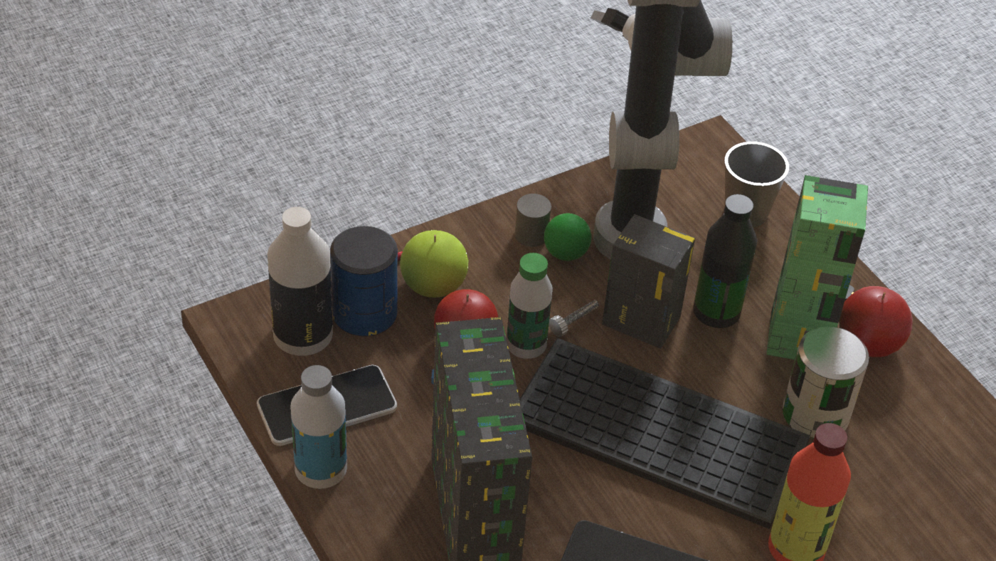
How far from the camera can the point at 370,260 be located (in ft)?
6.008

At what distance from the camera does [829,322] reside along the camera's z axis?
6.084ft

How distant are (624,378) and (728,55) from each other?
15.13 inches

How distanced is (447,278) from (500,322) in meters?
0.277

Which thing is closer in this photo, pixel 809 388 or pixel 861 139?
pixel 809 388

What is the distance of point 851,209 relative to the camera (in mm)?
1767

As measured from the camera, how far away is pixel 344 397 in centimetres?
182.9

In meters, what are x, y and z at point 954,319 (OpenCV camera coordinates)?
(0.757, 0.064, 2.787)

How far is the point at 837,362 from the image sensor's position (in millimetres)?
1763

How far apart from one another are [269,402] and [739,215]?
548 millimetres

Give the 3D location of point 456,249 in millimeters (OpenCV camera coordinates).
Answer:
(-47, -35, 1912)

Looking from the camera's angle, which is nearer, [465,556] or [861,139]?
[465,556]

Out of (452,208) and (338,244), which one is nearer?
(338,244)

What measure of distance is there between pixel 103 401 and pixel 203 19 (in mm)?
949

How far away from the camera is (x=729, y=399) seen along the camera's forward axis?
1864 mm

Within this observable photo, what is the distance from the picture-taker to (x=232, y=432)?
255.4cm

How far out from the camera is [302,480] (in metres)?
1.756

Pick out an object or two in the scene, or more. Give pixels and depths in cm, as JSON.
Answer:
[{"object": "bottle", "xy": [319, 430], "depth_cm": 168.4}, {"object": "can", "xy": [824, 379], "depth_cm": 175.6}]
